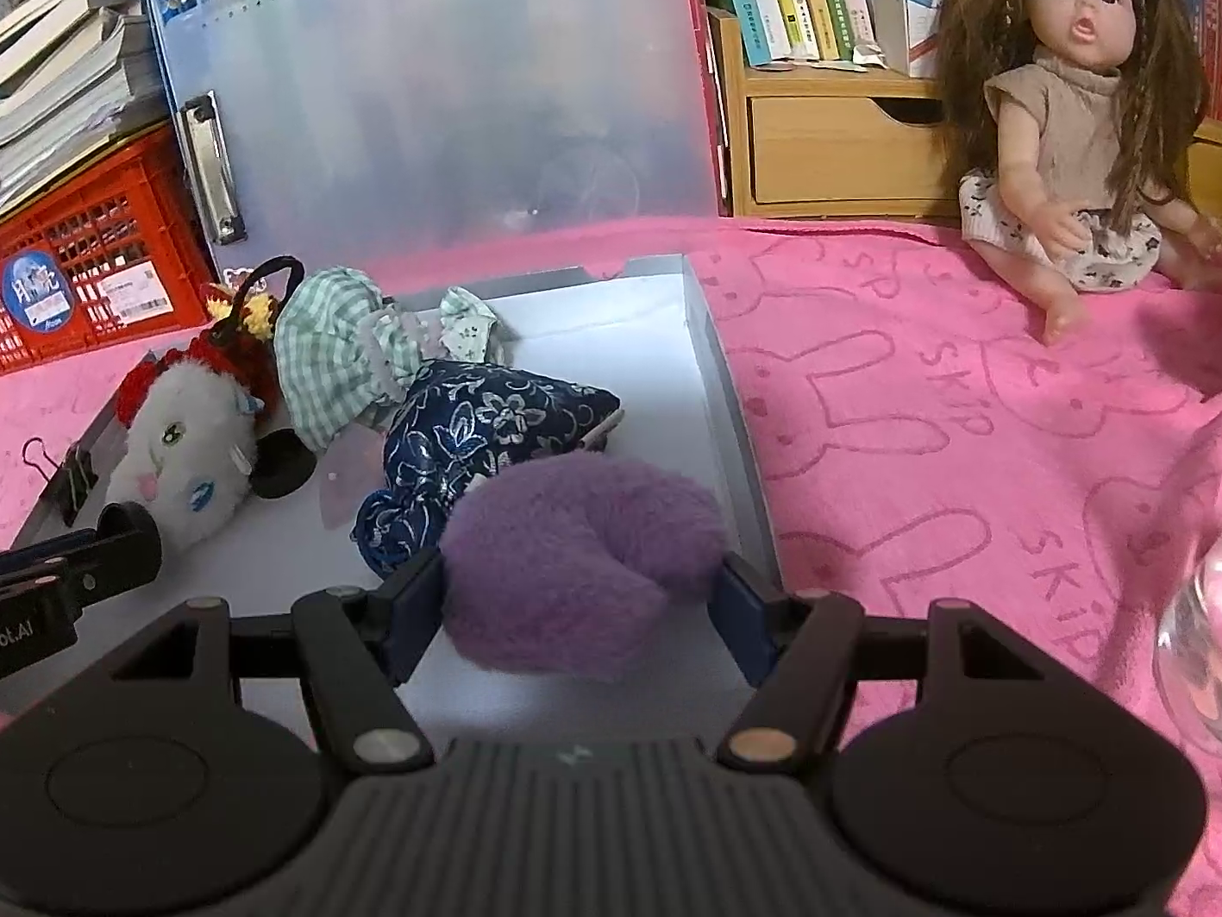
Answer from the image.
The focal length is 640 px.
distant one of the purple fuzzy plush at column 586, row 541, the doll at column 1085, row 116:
doll
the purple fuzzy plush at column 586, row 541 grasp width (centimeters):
5.6
